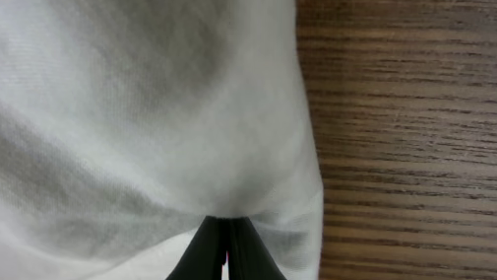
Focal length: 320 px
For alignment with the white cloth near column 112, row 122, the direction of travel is left.
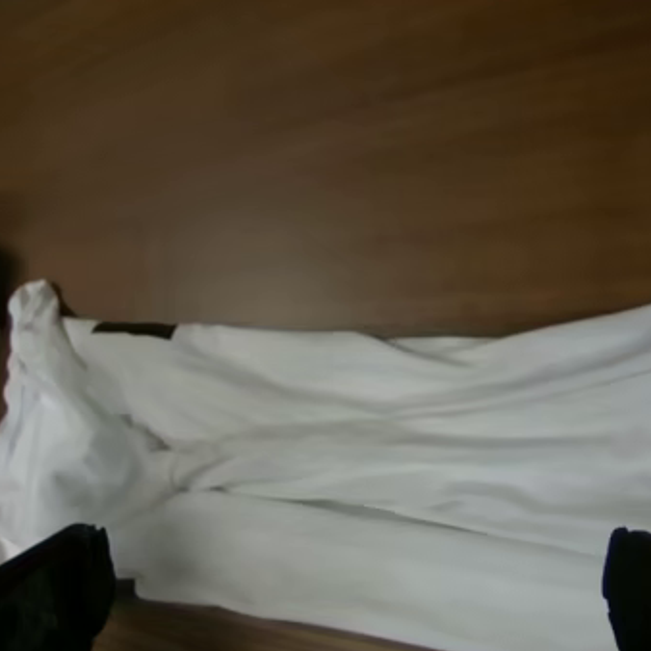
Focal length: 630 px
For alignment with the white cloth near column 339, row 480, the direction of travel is left.
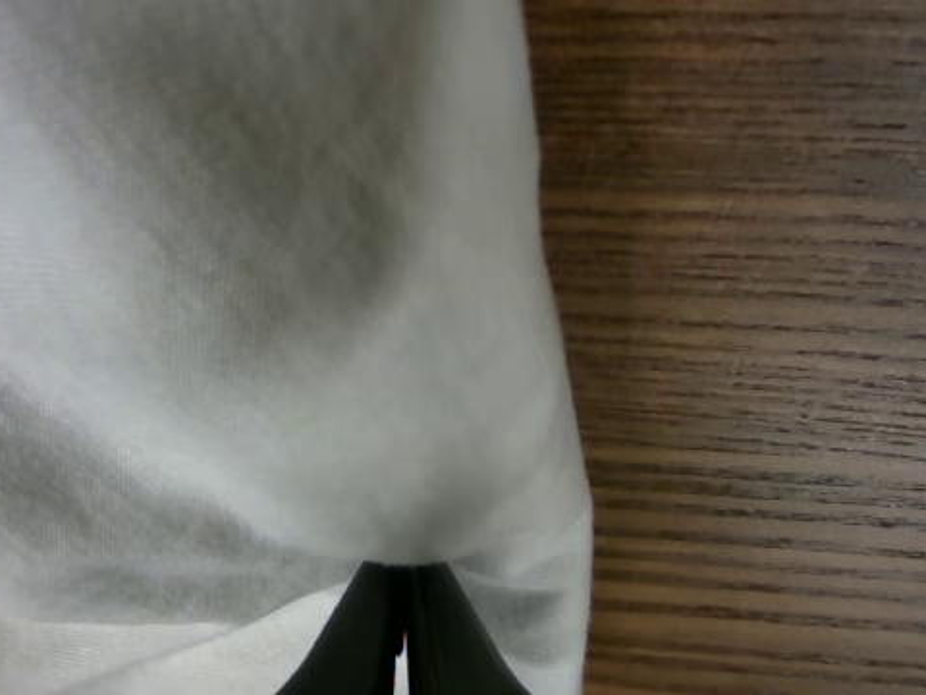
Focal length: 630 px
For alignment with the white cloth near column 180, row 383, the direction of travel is left.
